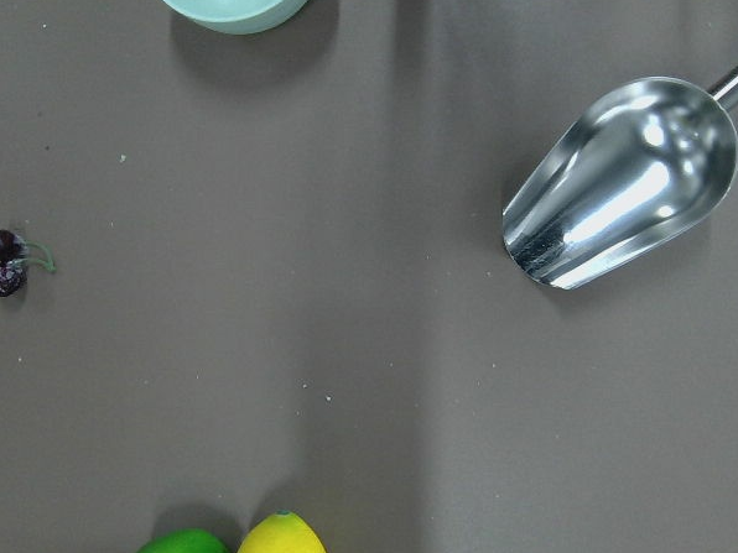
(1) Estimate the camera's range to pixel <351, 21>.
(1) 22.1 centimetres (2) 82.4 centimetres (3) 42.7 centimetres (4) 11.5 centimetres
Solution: 3
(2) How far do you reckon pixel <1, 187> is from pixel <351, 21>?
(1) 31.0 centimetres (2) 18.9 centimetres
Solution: 1
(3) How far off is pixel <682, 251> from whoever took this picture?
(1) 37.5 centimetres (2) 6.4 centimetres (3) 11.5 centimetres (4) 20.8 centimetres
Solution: 1
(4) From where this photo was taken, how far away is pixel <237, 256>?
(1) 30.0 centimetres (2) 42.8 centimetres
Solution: 2
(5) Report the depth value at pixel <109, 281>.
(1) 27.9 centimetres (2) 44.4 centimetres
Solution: 2
